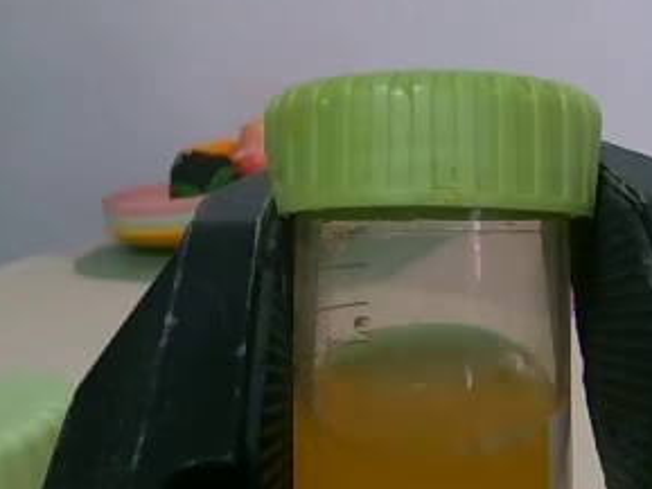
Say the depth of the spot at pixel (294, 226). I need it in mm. roughly 85 mm
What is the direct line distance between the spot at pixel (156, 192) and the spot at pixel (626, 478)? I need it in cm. roughly 74.3 cm
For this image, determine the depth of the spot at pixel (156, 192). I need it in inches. roughly 31.5 in
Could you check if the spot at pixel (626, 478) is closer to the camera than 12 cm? yes
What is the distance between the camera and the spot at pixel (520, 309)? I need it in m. roughly 0.081 m
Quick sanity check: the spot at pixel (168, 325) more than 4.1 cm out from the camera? yes
